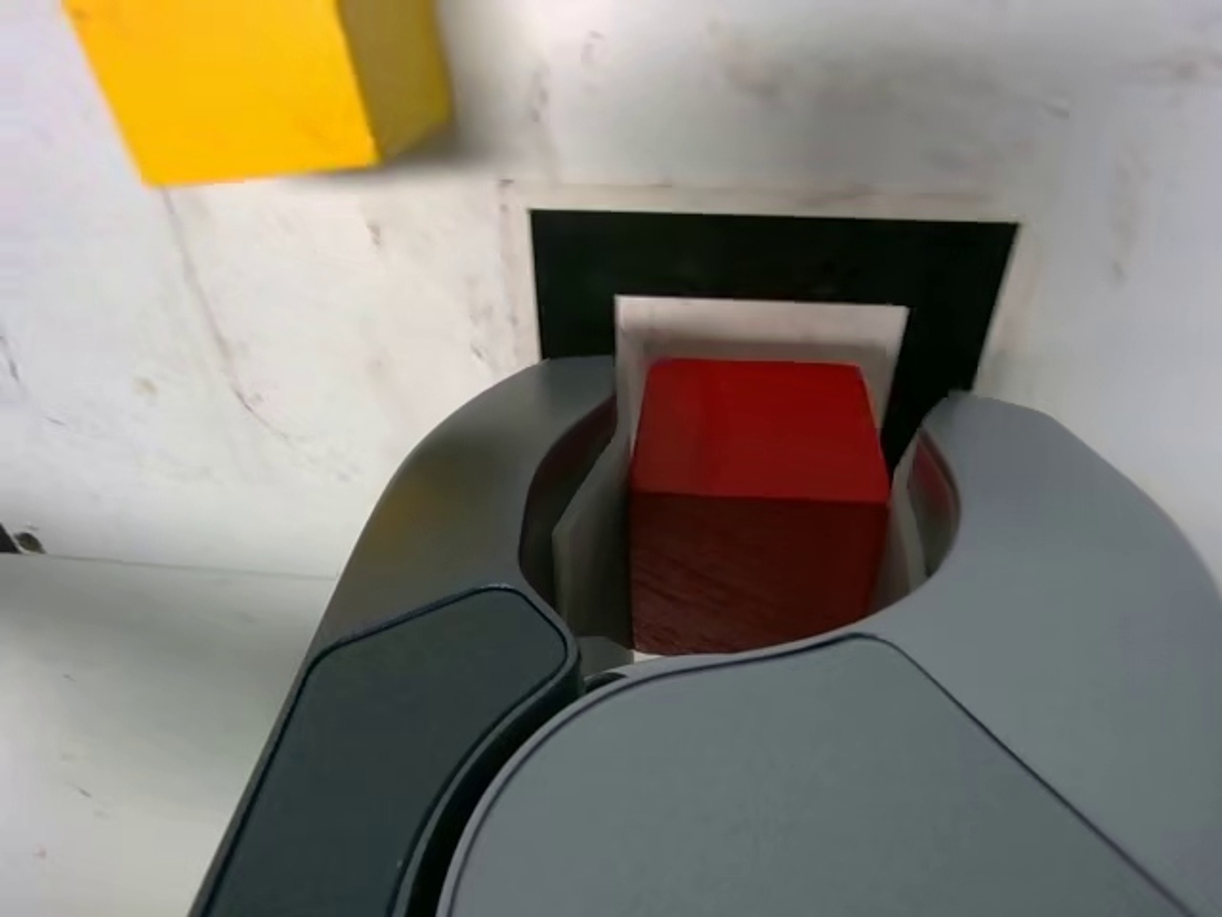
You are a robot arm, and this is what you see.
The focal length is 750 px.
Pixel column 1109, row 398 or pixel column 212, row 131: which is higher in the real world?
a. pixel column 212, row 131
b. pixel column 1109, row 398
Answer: a
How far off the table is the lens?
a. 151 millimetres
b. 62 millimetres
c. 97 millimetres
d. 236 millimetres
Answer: a
